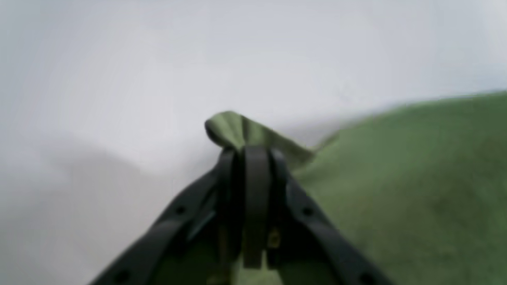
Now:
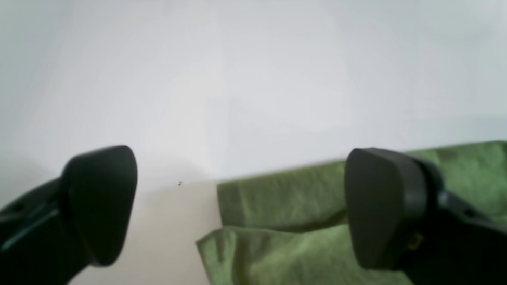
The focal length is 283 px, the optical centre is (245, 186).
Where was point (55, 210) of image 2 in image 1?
on the gripper
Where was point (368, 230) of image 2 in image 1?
on the gripper
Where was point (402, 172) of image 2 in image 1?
on the gripper
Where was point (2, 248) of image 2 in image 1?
on the gripper
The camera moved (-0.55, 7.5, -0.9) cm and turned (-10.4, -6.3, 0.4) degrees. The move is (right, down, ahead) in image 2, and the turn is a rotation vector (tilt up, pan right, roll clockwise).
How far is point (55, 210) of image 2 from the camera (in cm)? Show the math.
In image 1: it moves with the camera, so can't triangulate
Estimated depth: about 6.7 cm
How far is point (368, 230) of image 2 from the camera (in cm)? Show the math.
In image 1: it moves with the camera, so can't triangulate
Estimated depth: about 7.9 cm
